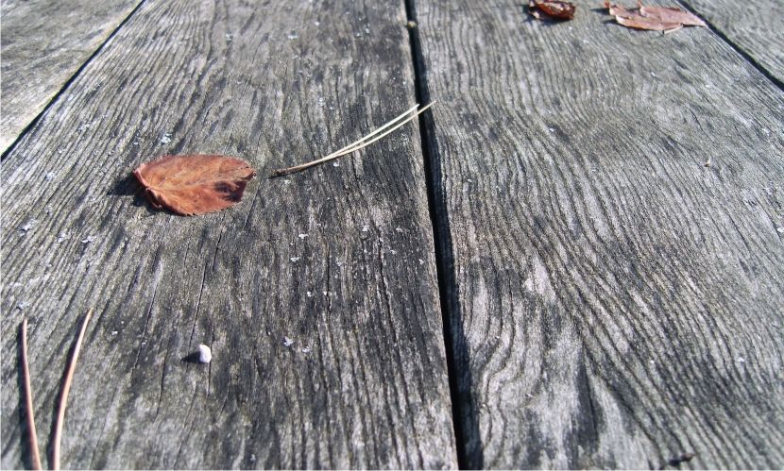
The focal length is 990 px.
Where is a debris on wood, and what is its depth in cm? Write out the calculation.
Pixel: (359, 142)
Endpoints: (274, 176), (434, 103)
Apparent size = √((434 − 274)² + (176 − 103)²) = 176 px
Actual size ≈ 6.0 cm
Depth = focal length × actual size ÷ apparent size = 990 × 6.0 ÷ 176 = 33.8 cm
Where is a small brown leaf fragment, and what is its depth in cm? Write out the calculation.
Pixel: (195, 182)
Endpoints: (139, 182), (255, 174)
Apparent size = √((255 − 139)² + (182 − 174)²) = 116 px
Actual size ≈ 3.7 cm
Depth = focal length × actual size ÷ apparent size = 990 × 3.7 ÷ 116 = 31.6 cm
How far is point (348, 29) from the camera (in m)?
0.393
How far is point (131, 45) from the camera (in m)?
0.380
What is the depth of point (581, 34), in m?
0.391
